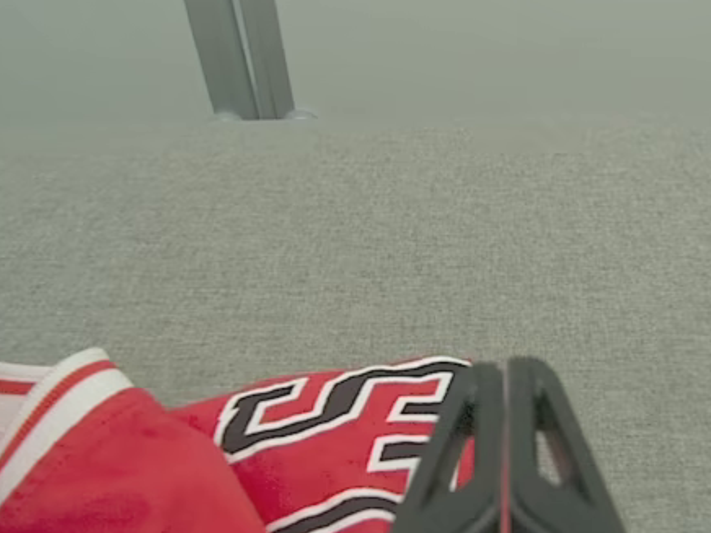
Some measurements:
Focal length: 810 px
Distance of the point at (649, 502) from the lens? Round it.
21 cm
Which object lies further away from the lens, the point at (57, 447) or the point at (85, 230)?
the point at (85, 230)
Which of the two, the point at (219, 418) or the point at (654, 127), is further from the camera?
the point at (654, 127)
Give the depth of the point at (188, 211) relative to the camera. Round it.
35 cm
